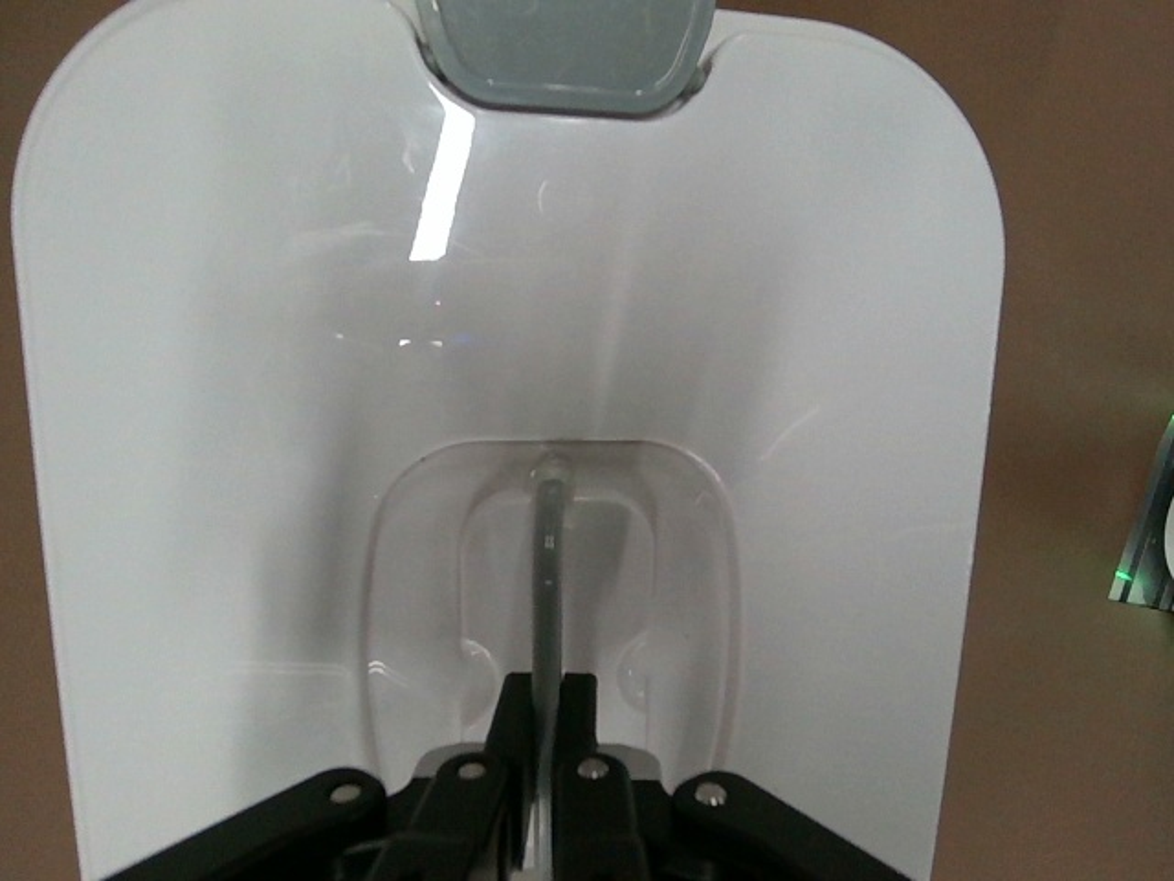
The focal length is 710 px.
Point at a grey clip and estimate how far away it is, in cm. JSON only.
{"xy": [562, 44], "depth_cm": 17.5}
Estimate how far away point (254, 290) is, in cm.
18.4
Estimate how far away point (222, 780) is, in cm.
19.6
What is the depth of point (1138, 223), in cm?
46.5
